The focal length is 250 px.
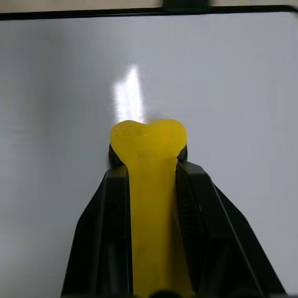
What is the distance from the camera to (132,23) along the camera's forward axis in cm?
14.0

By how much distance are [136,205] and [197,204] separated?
27 millimetres

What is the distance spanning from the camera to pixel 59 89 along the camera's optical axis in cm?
12.4

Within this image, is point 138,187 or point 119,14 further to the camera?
point 119,14

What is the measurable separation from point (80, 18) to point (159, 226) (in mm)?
119

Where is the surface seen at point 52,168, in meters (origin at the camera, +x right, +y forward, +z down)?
(-0.046, 0.113, 0.009)

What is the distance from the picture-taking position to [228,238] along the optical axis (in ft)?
0.208

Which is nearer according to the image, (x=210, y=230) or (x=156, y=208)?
(x=210, y=230)

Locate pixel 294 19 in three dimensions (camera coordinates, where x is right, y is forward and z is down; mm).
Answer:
(89, 156, -79)

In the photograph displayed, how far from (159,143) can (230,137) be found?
4.9 centimetres

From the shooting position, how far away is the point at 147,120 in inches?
5.09

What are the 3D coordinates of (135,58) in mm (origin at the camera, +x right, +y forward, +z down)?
(-7, 135, -50)

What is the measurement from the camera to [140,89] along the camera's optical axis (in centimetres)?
13.2

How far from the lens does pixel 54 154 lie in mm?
115

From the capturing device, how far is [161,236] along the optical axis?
89 mm

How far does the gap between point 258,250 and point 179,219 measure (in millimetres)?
31

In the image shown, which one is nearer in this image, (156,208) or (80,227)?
(80,227)

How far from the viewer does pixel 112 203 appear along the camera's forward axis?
0.070 meters

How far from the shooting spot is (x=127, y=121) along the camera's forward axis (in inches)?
4.18

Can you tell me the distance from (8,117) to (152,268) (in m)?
0.097

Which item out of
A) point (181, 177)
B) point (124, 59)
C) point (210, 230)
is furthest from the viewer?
point (124, 59)

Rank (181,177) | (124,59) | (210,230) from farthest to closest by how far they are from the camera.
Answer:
(124,59), (181,177), (210,230)
